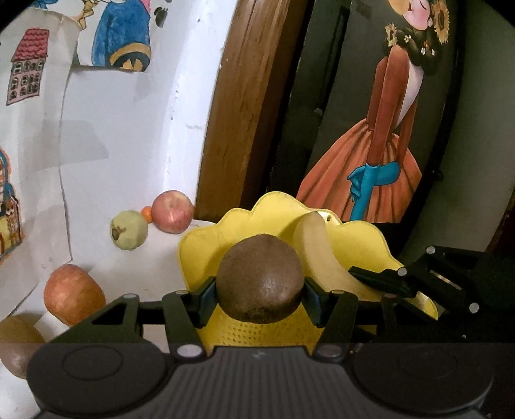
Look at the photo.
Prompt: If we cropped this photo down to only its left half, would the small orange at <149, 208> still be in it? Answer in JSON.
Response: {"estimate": "yes"}

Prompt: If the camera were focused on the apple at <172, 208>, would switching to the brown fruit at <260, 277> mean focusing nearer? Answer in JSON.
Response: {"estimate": "yes"}

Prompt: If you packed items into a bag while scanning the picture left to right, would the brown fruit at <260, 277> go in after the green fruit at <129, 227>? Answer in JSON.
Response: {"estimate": "yes"}

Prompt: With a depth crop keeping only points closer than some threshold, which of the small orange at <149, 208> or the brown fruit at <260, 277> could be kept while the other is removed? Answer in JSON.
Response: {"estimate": "the brown fruit"}

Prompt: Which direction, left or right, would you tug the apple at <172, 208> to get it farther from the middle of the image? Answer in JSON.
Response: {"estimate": "left"}

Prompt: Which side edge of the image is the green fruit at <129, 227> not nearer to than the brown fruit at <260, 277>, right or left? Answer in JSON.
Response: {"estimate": "right"}

